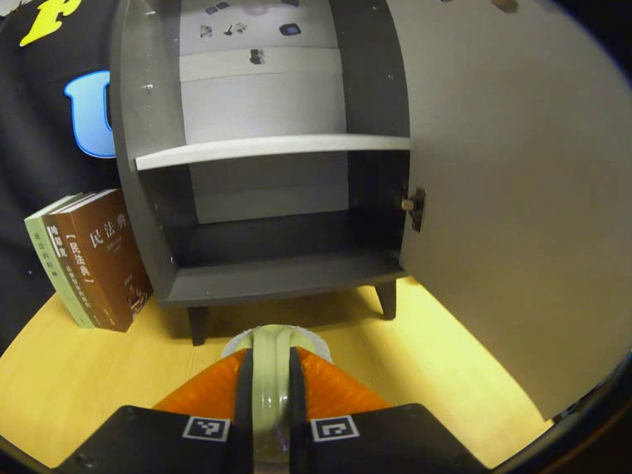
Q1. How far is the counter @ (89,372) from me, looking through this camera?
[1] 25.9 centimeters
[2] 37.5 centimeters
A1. [1]

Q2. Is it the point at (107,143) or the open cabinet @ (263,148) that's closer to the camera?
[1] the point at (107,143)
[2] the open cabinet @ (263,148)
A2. [2]

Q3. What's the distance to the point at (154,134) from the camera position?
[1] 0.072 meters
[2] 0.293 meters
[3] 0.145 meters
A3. [2]

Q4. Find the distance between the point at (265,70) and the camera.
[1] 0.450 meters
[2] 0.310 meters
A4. [1]

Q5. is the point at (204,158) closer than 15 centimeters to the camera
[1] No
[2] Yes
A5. [1]

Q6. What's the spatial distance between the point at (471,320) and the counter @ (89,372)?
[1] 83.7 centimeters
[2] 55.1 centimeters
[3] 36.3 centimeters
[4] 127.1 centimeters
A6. [2]

